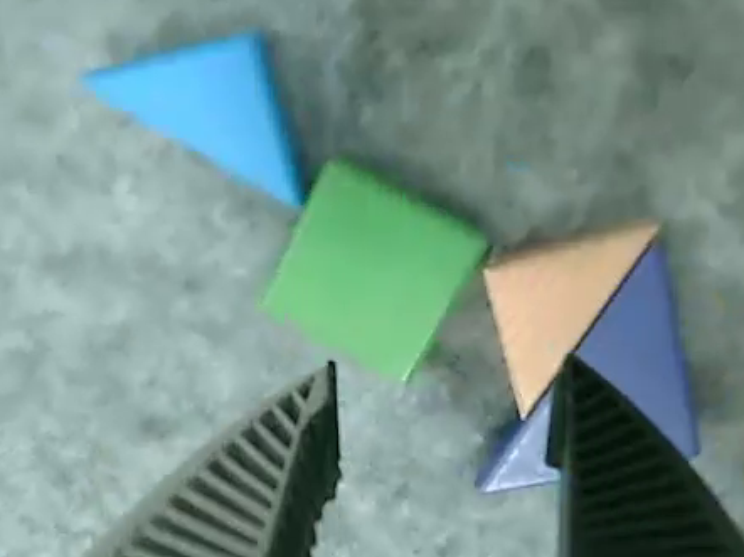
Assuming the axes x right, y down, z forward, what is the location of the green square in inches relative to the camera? (-0.2, -0.2, 5.8)
